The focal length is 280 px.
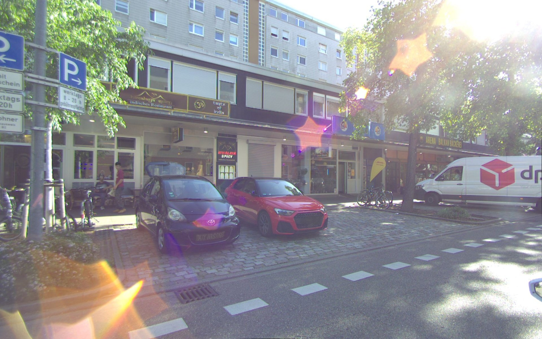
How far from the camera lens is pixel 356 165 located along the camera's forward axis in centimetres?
2027

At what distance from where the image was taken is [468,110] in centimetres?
1822

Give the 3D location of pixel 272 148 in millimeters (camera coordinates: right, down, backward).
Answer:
(-46, -1256, -16009)

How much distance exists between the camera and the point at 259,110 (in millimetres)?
15567

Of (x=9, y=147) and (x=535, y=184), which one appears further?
(x=535, y=184)

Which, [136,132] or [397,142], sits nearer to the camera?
[136,132]

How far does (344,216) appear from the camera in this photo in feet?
33.1

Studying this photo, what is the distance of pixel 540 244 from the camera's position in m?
6.24

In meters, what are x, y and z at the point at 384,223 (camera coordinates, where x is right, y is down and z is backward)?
(3.50, 1.58, -8.72)

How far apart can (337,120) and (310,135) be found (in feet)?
5.74

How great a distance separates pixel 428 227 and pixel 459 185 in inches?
299

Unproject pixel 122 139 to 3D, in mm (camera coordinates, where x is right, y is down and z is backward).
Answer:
(-6781, -1386, -12547)

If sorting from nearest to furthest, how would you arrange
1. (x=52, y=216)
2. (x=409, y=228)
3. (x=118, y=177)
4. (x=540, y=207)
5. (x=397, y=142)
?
(x=52, y=216), (x=409, y=228), (x=118, y=177), (x=540, y=207), (x=397, y=142)

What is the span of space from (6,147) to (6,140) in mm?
820

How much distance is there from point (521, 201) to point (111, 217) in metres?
16.9

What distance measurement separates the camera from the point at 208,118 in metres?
11.8

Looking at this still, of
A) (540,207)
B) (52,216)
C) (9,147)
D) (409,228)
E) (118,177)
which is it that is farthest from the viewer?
(540,207)

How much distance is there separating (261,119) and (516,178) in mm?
12701

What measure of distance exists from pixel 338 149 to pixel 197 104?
11363 millimetres

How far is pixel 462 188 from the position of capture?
46.1ft

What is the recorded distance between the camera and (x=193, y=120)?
11502 mm

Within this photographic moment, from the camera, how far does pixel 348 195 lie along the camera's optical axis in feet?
57.0
